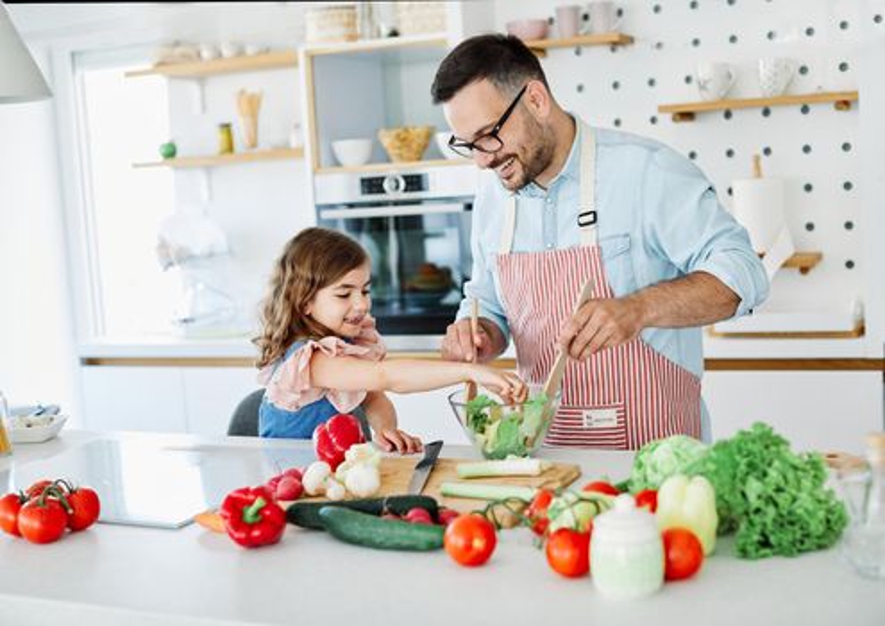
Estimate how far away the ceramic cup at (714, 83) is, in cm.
396.5
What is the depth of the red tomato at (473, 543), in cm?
161.1
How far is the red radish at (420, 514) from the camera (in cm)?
177.4
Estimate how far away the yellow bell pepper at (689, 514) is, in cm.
158.9
